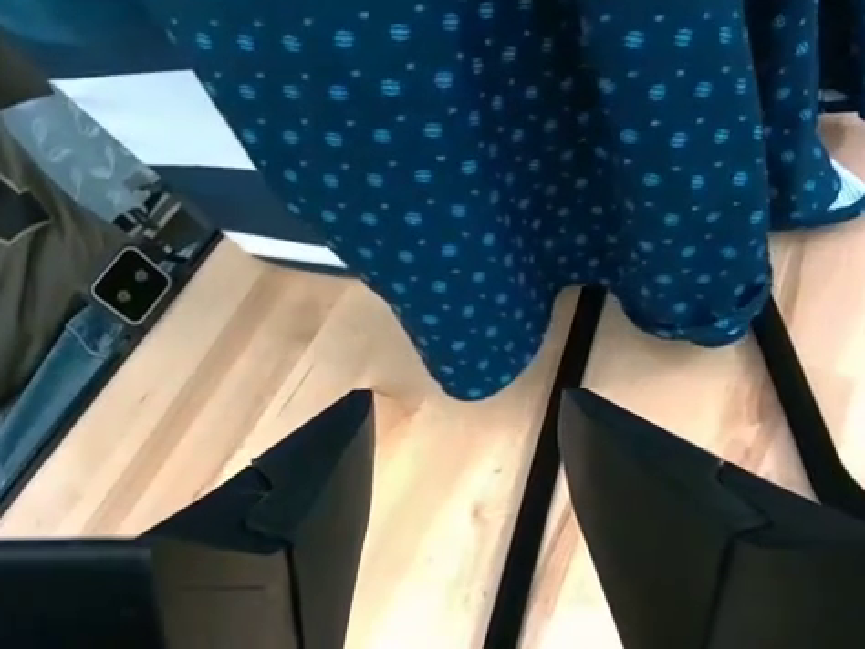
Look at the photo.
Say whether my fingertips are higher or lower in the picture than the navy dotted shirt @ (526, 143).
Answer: lower
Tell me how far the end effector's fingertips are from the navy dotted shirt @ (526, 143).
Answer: 135 mm
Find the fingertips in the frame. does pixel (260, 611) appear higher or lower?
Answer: lower
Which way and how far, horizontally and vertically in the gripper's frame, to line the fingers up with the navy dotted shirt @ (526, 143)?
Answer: right by 25 mm, up by 41 mm
